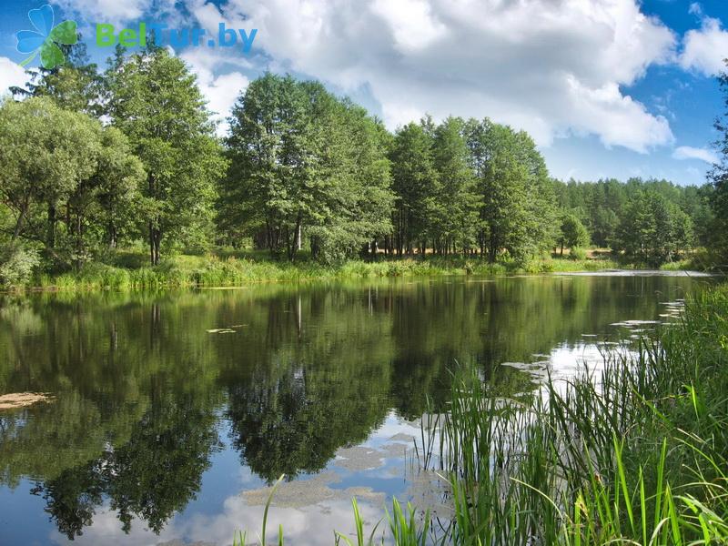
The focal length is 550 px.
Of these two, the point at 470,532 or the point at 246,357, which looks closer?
the point at 470,532

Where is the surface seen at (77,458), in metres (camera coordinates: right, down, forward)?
(-3.65, 2.36, 6.96)

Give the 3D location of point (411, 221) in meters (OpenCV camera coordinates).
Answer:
(4.84, -5.21, 55.31)

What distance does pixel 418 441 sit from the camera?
25.2 ft

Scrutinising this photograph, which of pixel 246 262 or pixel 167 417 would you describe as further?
pixel 246 262

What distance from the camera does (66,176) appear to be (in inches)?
1078

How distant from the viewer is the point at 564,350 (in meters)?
13.8

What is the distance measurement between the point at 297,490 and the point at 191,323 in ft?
43.5

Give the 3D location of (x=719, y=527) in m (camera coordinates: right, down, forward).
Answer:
(2.04, 1.46, 3.12)

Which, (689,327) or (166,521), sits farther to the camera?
(689,327)

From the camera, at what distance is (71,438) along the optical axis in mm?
7695

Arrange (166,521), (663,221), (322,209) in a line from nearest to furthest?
(166,521), (322,209), (663,221)

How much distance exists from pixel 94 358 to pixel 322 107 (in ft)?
143

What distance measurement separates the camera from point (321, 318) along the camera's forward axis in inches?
795

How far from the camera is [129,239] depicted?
1604 inches

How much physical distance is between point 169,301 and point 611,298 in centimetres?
2190

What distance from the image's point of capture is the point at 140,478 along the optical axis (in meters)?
6.37

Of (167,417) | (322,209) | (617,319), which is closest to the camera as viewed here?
(167,417)

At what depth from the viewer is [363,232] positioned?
151 ft

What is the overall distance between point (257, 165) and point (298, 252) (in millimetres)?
8434

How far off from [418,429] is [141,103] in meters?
33.4

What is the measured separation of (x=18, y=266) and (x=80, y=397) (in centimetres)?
2019

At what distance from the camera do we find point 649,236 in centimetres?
7938
